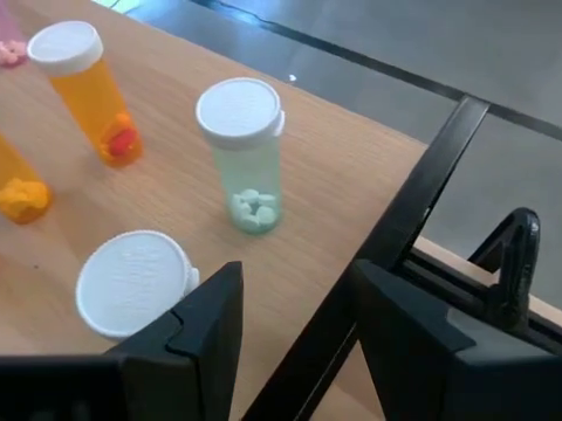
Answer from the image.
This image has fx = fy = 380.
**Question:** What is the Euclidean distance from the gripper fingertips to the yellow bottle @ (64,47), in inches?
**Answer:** ~4.7 in.

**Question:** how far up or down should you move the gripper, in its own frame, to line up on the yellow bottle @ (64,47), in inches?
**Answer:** Up 2.5 in.

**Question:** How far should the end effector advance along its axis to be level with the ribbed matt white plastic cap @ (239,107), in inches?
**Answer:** ~0.9 in.

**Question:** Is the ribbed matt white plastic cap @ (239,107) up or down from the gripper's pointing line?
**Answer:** Up.

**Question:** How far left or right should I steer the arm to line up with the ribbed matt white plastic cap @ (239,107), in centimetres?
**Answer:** Left 1.9 cm.

